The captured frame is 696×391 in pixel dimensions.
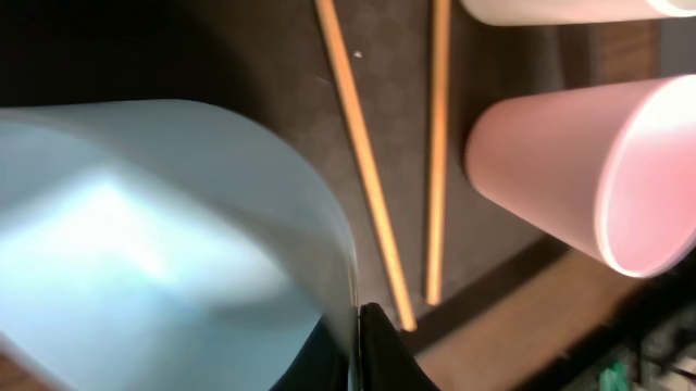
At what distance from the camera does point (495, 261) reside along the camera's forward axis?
22.6 centimetres

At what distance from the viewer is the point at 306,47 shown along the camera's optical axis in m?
0.149

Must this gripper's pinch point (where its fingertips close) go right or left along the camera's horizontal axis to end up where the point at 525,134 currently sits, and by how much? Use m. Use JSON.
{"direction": "right", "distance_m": 0.076}

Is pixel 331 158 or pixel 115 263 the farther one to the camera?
pixel 331 158

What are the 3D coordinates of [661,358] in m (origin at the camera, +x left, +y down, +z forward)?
(-0.279, 0.146, 0.314)

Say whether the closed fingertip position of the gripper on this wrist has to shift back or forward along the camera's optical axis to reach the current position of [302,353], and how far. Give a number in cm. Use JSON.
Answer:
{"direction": "back", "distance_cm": 2.8}

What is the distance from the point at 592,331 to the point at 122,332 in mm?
342

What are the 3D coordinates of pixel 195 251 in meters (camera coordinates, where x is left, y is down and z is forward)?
(0.060, 0.021, 0.136)

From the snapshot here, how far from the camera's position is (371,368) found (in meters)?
0.064

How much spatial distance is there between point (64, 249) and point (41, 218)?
12 mm

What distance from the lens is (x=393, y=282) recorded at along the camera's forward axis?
0.198 metres

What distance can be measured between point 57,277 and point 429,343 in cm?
19.3

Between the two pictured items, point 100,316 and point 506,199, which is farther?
point 506,199

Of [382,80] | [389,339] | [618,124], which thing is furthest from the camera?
[382,80]

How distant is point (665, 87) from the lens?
0.355 feet

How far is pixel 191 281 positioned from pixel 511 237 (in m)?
0.188

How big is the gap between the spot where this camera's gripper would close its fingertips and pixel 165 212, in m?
0.082

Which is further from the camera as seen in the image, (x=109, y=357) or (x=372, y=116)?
(x=372, y=116)

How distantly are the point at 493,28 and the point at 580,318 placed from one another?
0.244m

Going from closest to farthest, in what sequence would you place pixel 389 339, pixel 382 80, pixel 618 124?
pixel 389 339 < pixel 618 124 < pixel 382 80

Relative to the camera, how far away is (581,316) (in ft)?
0.937

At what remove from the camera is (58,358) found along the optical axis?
11.6cm

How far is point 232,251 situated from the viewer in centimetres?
13.8

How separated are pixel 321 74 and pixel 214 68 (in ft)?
0.144

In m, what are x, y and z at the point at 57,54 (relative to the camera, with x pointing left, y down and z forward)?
(0.100, -0.048, 0.119)

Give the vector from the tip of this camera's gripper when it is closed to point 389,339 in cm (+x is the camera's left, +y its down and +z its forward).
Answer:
(-0.9, -0.4, -2.2)

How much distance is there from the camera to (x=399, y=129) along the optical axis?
176mm
